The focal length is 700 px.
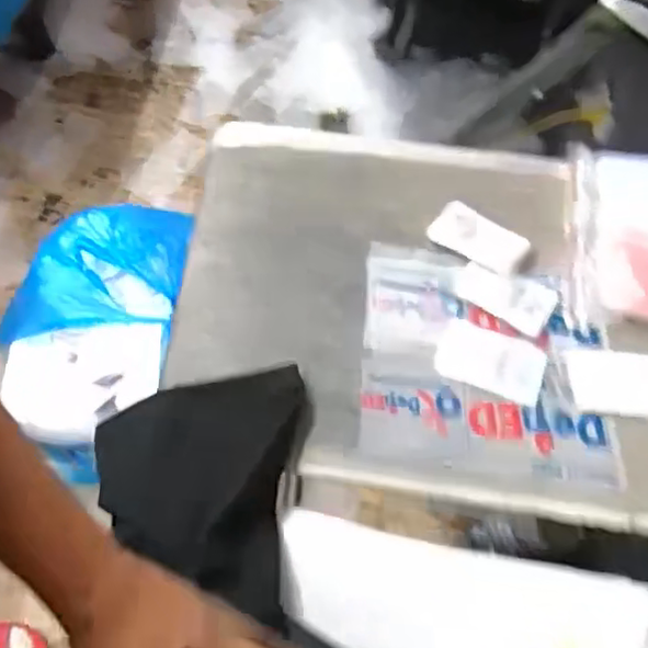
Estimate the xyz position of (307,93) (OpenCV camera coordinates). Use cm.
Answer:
(-5.2, -68.9, 204.0)

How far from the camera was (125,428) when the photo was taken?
2.077ft

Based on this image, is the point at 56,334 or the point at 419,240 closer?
the point at 419,240

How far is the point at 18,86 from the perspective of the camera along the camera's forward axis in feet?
6.06

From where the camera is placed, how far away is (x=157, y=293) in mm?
1170

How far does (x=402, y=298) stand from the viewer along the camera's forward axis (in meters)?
0.75

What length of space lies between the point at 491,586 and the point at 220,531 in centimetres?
23.4

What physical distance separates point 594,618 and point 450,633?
11.2cm

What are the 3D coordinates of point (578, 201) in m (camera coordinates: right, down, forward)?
(0.274, -0.140, 0.812)

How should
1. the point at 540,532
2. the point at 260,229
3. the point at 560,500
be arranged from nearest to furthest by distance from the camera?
1. the point at 560,500
2. the point at 260,229
3. the point at 540,532

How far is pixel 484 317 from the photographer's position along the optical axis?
0.75 meters

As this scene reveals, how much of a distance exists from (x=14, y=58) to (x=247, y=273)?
1541 millimetres

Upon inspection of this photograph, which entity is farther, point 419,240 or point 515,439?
point 419,240

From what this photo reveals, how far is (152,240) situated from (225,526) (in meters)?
0.77

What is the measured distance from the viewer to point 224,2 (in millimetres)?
2179

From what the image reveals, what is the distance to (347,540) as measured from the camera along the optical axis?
2.118 feet

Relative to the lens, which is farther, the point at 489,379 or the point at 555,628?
the point at 489,379

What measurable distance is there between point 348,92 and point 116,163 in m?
0.70

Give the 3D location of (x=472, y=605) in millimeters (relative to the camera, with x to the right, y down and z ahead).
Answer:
(115, 224, 629)

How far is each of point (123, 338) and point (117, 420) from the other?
60.5 centimetres

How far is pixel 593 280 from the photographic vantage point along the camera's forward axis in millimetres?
776

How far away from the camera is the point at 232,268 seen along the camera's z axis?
767 millimetres

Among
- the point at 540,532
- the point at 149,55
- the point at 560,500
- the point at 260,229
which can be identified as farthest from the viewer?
the point at 149,55
